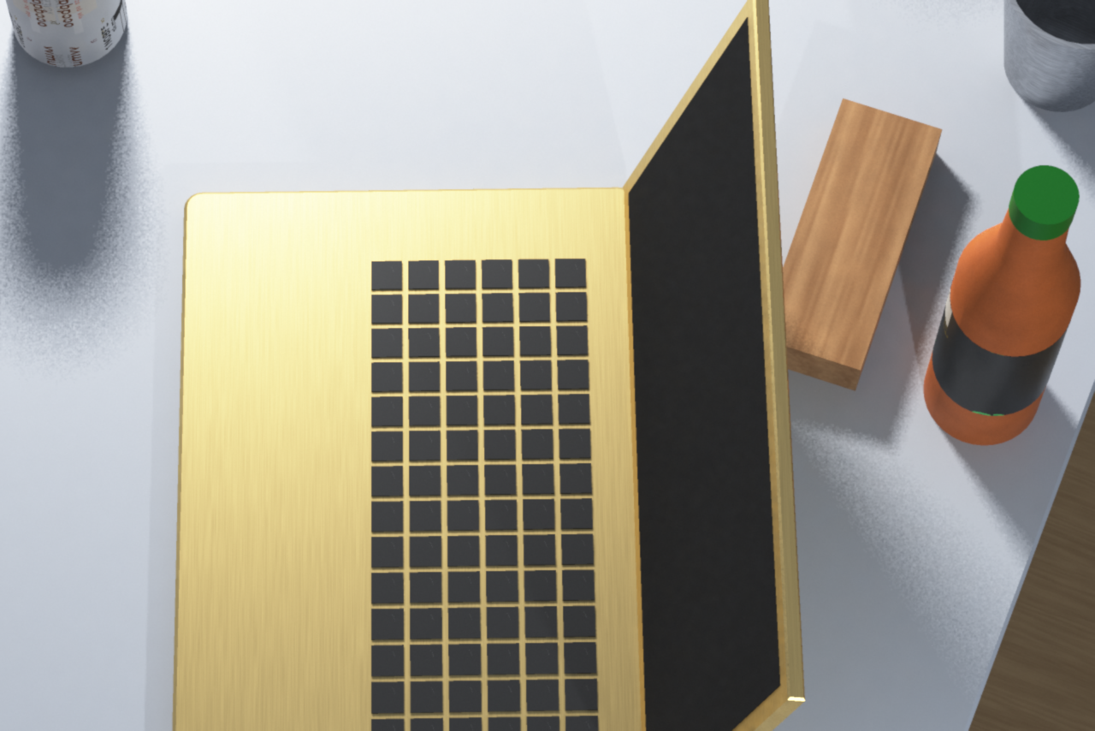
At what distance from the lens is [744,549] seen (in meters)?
1.584

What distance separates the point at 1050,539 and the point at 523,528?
0.864 m

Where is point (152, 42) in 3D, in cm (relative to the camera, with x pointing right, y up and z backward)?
(-21.1, 17.3, -187.7)

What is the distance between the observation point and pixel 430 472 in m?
1.768

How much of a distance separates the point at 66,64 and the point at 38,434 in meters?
0.208

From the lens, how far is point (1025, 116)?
6.123 ft

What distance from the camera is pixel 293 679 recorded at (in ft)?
5.659

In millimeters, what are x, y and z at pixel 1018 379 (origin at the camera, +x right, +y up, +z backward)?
(230, -7, -1713)

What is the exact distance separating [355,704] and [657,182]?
0.995ft

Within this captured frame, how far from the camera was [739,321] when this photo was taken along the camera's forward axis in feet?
5.317

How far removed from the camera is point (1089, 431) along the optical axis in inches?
101.06

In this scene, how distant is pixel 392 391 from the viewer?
178.6cm

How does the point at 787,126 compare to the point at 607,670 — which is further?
the point at 787,126

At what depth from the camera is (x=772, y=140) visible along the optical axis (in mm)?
1617

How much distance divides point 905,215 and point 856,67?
106 mm

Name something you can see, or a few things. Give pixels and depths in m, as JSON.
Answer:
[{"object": "bottle", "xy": [1007, 315], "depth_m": 1.656}, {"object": "laptop", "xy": [496, 446], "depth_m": 1.774}]

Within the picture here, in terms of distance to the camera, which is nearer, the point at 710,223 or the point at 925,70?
the point at 710,223
